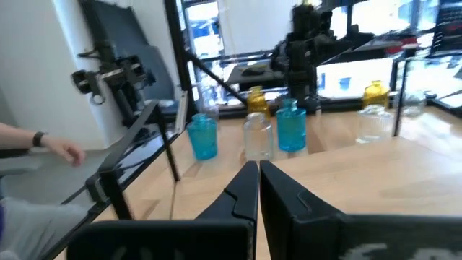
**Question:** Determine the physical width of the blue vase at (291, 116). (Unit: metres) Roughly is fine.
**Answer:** 0.06 m

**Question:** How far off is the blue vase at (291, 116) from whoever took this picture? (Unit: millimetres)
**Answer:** 499 mm

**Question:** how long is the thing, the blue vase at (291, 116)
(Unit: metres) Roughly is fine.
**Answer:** 0.11 m

